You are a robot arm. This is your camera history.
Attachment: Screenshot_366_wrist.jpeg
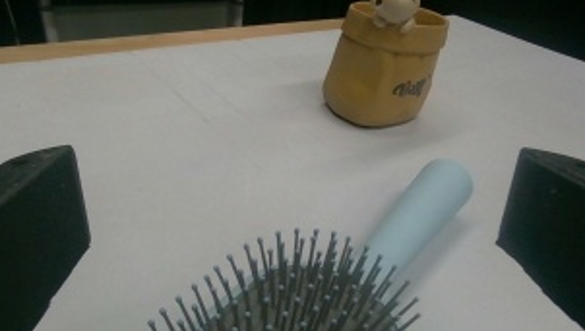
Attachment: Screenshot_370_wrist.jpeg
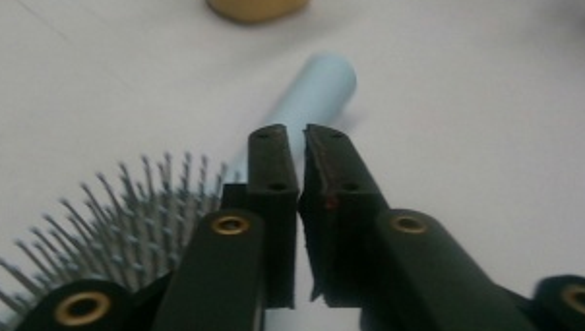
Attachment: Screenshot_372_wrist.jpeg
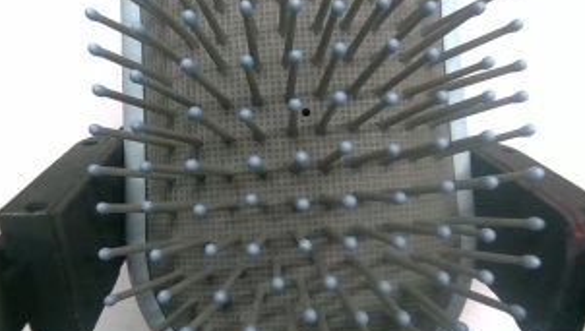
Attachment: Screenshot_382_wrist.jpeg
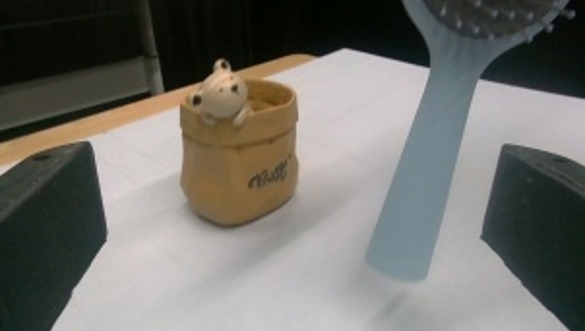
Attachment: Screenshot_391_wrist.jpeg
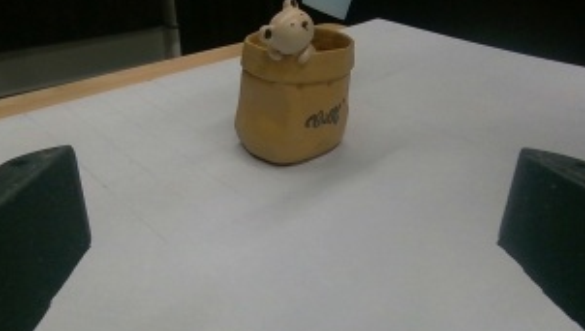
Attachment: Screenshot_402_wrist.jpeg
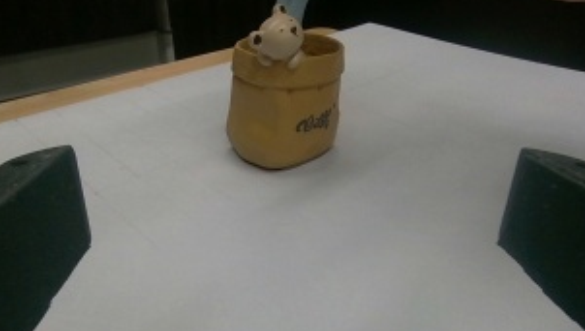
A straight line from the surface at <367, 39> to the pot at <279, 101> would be 394 millimetres long.
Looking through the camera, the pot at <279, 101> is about 272 millimetres away.
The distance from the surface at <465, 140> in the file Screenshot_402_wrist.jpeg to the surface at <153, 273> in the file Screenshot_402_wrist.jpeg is 270 millimetres.
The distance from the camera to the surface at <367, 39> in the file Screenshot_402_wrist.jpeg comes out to 622 millimetres.
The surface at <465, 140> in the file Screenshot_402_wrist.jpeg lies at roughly 355 millimetres from the camera.
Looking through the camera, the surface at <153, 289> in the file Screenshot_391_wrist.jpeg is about 195 millimetres away.
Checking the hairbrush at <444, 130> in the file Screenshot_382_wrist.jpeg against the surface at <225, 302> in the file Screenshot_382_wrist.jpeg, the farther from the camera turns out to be the surface at <225, 302> in the file Screenshot_382_wrist.jpeg.
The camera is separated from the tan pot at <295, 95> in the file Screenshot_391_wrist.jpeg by 272 millimetres.
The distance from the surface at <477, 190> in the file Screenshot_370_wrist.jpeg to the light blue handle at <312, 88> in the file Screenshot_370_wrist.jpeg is 95 millimetres.
